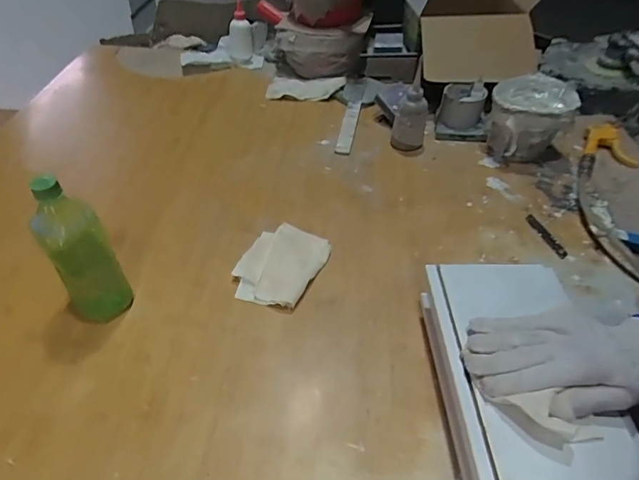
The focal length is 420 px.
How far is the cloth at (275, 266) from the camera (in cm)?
64.7
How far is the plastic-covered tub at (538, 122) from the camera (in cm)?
76.8
